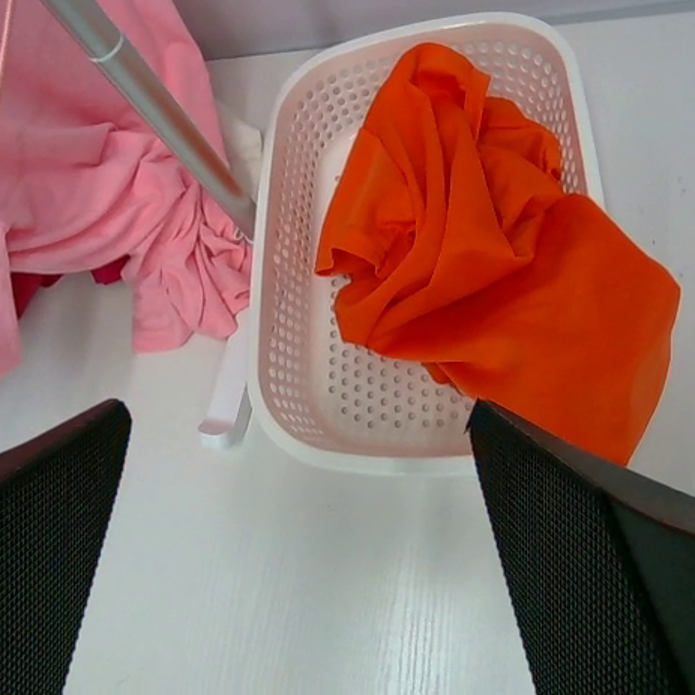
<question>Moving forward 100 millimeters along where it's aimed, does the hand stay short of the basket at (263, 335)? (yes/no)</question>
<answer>Yes</answer>
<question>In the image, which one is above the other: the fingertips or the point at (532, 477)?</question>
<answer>The fingertips</answer>
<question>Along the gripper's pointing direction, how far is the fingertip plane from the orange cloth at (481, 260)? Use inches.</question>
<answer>7.6 inches</answer>
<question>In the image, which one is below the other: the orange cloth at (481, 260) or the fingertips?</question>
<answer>The fingertips</answer>
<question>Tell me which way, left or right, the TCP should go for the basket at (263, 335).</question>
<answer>Left</answer>
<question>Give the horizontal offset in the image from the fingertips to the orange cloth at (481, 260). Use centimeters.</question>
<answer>Right: 11.3 centimeters</answer>
